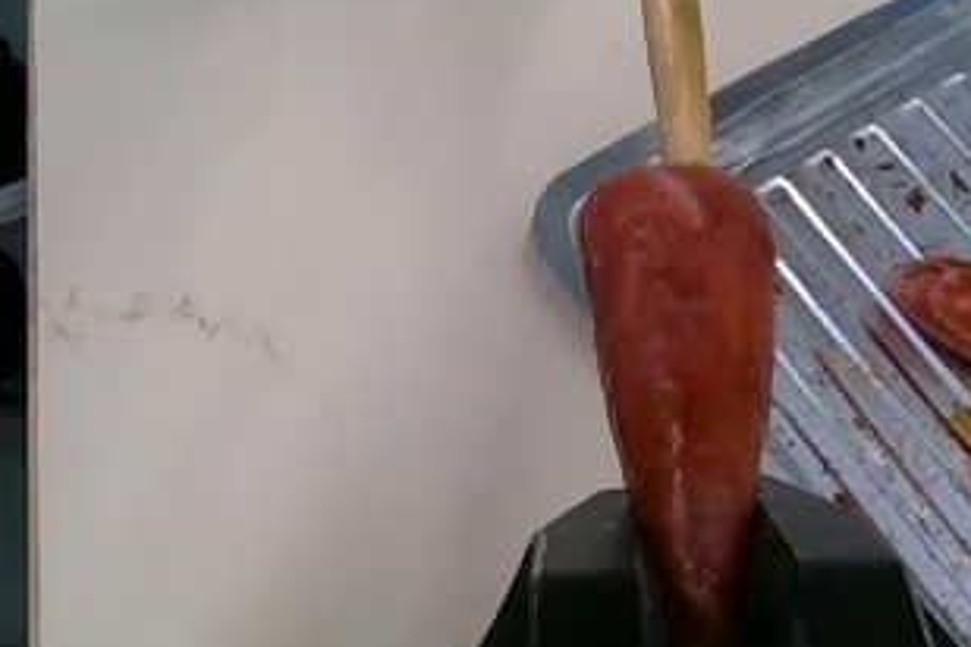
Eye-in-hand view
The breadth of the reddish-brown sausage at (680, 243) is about 1.2 cm.
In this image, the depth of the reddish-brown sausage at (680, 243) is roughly 9.3 cm.
